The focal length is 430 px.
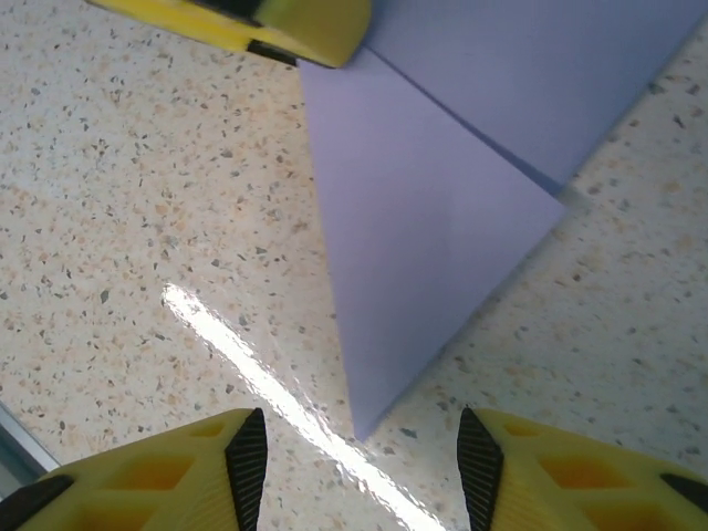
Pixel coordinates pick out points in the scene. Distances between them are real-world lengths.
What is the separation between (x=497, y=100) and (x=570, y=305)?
6.9cm

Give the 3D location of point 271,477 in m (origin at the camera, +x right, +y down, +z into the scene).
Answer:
(-0.029, 0.073, 0.151)

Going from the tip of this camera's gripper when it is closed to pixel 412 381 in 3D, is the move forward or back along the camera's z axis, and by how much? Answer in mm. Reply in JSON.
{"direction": "forward", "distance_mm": 49}

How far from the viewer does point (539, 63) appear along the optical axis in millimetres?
136

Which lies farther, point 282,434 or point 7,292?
point 7,292

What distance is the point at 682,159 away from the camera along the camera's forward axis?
5.01 inches

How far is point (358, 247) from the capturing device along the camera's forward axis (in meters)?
0.146

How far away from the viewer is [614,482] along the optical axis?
63mm

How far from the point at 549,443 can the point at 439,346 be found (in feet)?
0.221

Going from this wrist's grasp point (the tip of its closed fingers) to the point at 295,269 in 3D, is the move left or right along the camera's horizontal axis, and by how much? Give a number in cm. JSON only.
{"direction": "left", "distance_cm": 2.2}

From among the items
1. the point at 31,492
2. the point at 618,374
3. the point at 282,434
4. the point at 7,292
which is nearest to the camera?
the point at 31,492

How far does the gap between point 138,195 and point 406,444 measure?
13.3 cm

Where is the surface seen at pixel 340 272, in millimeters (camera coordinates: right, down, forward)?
(-5, 1, 147)

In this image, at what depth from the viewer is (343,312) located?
0.147 meters

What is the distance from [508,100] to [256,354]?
0.120 meters

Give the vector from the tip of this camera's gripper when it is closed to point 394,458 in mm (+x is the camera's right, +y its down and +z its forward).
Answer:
(11, 28, 49)

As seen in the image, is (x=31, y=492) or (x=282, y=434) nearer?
(x=31, y=492)

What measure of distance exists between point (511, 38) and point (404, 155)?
50 millimetres

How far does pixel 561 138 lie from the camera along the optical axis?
0.134 metres

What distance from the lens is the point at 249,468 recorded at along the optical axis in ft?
0.273

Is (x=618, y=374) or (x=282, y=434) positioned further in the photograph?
(x=282, y=434)

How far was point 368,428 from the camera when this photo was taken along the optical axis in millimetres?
144

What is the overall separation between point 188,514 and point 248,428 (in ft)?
0.086

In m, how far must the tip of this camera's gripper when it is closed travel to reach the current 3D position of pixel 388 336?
0.053

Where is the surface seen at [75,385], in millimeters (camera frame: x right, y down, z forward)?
(-110, 45, 168)

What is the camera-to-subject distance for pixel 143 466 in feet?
0.234

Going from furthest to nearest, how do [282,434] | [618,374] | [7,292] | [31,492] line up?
[7,292] > [282,434] > [618,374] > [31,492]
